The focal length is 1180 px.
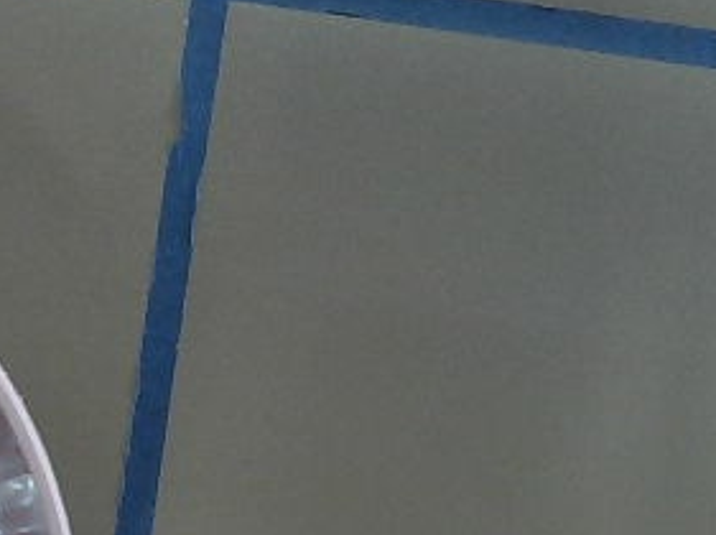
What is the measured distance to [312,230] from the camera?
0.320 metres

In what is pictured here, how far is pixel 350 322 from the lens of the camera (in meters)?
0.320

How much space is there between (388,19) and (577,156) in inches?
2.48

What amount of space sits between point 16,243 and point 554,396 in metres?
0.151

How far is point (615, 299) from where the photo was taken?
1.066 feet

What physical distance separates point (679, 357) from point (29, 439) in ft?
0.597

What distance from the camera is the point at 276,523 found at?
0.315 meters

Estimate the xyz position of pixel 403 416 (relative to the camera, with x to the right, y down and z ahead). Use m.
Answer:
(0.012, 0.041, 0.319)

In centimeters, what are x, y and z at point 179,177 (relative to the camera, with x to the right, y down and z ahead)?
(-4.8, -2.4, 31.8)

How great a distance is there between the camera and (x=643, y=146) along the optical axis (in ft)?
1.076

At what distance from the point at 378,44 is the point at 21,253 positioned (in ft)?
0.365

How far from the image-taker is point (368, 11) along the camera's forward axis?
325mm

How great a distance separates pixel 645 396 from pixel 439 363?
0.187 feet

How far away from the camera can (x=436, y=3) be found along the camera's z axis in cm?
32.6

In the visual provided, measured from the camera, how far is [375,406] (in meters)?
0.319

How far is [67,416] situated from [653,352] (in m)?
0.160

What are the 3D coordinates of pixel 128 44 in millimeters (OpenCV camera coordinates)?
(-62, -60, 320)

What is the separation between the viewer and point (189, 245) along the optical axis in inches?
12.50
